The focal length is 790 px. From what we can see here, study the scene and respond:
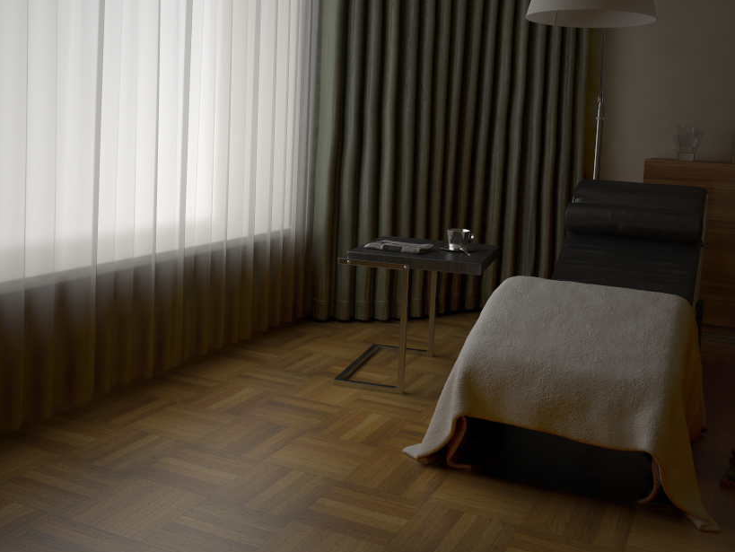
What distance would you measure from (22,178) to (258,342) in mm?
1522

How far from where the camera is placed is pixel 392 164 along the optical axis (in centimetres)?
394

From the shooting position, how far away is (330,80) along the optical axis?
380cm

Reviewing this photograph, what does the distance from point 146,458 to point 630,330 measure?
1.46 metres

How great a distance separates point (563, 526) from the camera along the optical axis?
2101 mm

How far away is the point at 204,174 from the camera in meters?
3.16

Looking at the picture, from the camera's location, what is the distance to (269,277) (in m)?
3.74

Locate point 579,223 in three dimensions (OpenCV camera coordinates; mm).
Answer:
(928, -231, 3433)

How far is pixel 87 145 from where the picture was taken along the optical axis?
256 cm

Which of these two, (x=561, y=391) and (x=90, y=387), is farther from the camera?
(x=90, y=387)

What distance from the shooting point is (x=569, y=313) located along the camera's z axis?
2426 millimetres

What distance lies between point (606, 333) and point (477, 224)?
6.62 feet

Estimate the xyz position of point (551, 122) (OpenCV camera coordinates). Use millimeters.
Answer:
(1005, -835, 4233)

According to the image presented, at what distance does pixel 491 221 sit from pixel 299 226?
3.59 feet

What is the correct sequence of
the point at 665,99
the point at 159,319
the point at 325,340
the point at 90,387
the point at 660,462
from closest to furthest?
the point at 660,462 → the point at 90,387 → the point at 159,319 → the point at 325,340 → the point at 665,99

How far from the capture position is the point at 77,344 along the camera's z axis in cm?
266

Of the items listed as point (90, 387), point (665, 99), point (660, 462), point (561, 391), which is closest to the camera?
point (660, 462)

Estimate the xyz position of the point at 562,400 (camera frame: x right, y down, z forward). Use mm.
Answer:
(534, 339, 2198)

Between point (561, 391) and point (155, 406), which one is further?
point (155, 406)

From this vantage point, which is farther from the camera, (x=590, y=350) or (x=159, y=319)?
(x=159, y=319)

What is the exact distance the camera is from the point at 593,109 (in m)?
4.48

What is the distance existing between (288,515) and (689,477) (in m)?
1.06

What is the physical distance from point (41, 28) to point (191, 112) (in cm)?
75
